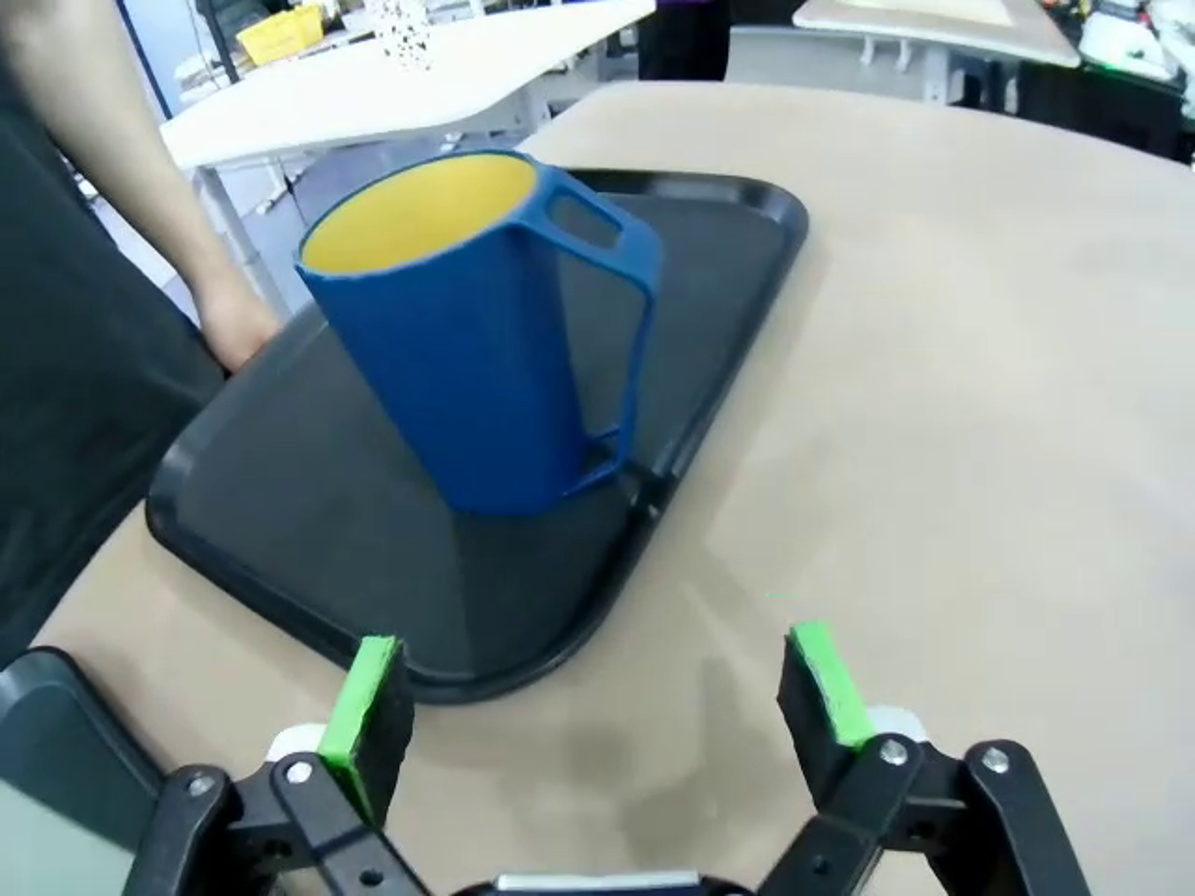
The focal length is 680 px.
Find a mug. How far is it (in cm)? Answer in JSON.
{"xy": [490, 340], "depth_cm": 18.9}
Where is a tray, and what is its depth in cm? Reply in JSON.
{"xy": [282, 514], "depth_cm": 28.0}
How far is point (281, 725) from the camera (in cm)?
21.4
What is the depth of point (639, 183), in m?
0.412
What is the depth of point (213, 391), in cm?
39.5
